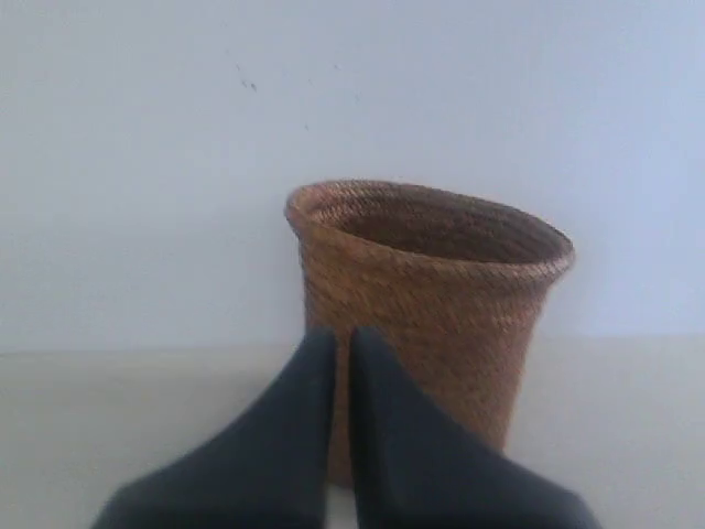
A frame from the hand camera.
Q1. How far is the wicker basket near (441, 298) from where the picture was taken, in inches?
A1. The depth is 15.1in.

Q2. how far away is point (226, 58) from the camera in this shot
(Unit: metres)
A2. Its depth is about 0.564m.

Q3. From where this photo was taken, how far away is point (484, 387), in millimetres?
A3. Roughly 428mm.

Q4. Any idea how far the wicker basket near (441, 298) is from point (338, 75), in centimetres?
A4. Somewhere around 30.6cm.

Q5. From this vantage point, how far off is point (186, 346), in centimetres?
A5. That's 67.6cm.

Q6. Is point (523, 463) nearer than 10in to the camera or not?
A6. Nope.

